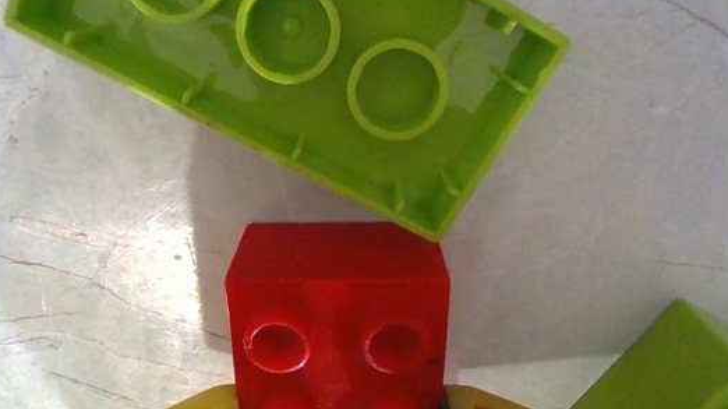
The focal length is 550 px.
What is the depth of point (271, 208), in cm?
9.2
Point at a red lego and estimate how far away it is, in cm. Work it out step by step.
Location: (338, 305)
Opposite edges: (237, 384), (442, 384)
Size in pixels = 442 − 237 = 205 px
Real size ≈ 3.1 cm
Depth = focal length × real size ÷ size in pixels = 550 × 3.1 ÷ 205 = 8.3 cm
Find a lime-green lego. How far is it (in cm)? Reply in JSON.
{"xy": [241, 0], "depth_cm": 7.1}
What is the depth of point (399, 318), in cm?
7.7
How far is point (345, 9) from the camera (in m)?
0.071
